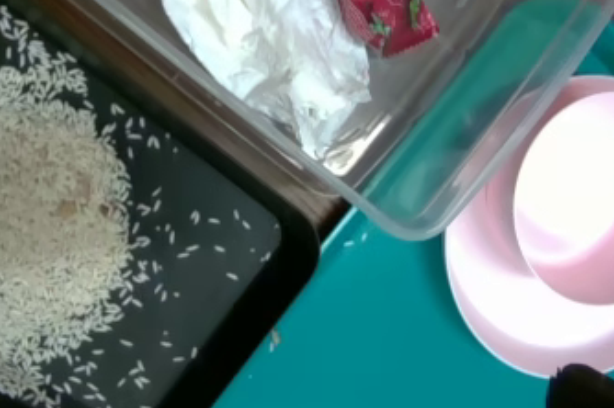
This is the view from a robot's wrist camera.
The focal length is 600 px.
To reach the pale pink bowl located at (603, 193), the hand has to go right.
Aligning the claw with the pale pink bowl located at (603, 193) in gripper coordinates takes 215 mm right and 103 mm down.
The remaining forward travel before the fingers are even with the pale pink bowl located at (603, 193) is 263 mm.
